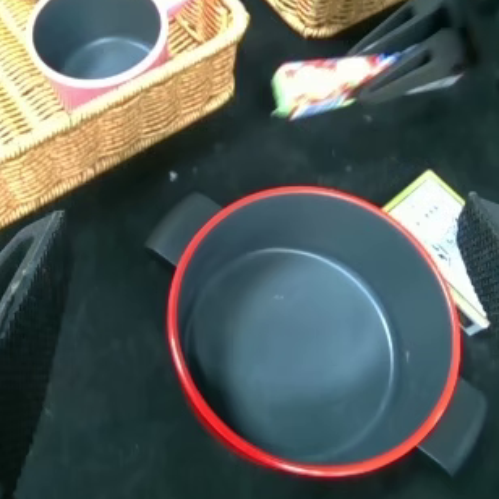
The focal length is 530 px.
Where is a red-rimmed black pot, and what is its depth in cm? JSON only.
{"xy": [315, 329], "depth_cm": 32.1}
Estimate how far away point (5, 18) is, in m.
0.40
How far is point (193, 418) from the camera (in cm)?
29.6
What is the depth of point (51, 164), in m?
0.31
